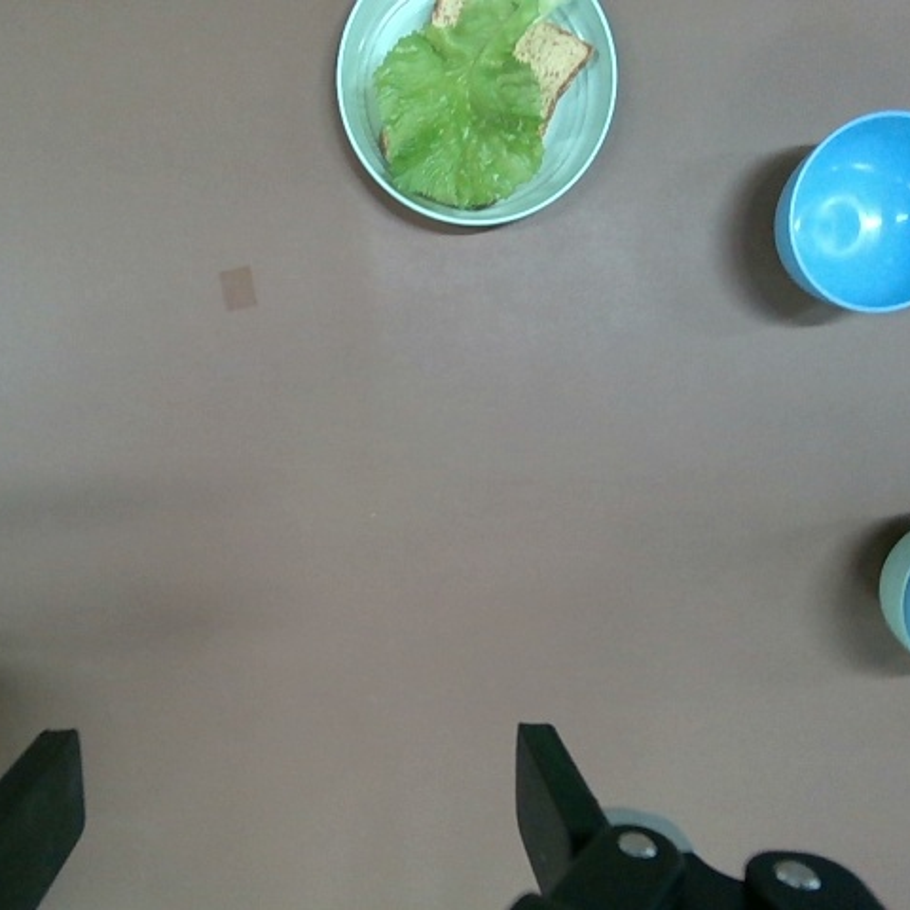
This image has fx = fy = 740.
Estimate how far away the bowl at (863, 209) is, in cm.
50.2
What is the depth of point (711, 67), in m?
0.540
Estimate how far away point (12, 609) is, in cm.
58.3
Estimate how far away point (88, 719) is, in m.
0.598
